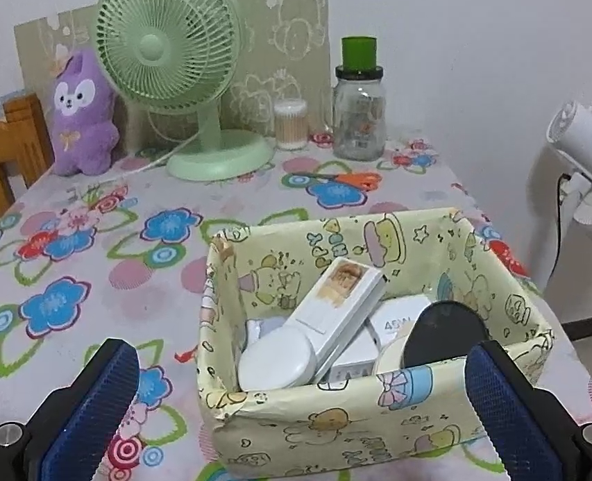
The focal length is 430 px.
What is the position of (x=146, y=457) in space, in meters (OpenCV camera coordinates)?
(-0.105, 0.153, 0.260)

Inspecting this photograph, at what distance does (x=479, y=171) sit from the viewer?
81.4cm

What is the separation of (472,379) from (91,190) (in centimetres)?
64.5

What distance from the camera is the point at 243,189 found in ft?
1.928

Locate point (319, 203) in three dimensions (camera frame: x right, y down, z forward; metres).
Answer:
(0.030, -0.046, 0.541)

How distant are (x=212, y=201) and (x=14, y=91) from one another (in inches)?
20.73

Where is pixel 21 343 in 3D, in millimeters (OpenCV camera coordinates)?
(-269, 103, 349)

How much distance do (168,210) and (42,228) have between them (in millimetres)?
193

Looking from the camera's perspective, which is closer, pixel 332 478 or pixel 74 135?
pixel 332 478

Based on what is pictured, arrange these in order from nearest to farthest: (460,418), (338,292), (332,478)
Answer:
(460,418)
(332,478)
(338,292)

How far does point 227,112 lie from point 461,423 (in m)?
0.659

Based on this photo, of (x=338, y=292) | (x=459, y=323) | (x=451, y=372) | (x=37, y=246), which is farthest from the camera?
(x=37, y=246)

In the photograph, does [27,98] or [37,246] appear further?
[27,98]

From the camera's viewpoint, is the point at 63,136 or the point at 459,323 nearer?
the point at 459,323

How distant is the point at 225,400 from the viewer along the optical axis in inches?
7.41

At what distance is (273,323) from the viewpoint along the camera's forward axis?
1.139 feet

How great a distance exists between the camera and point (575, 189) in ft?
2.168

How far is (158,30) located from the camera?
0.459 meters

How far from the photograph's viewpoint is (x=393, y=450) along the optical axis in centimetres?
23.4

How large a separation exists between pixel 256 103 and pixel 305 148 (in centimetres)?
13.3

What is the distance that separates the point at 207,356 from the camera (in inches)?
8.48

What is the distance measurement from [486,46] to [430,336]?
2.102 feet

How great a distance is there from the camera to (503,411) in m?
0.087
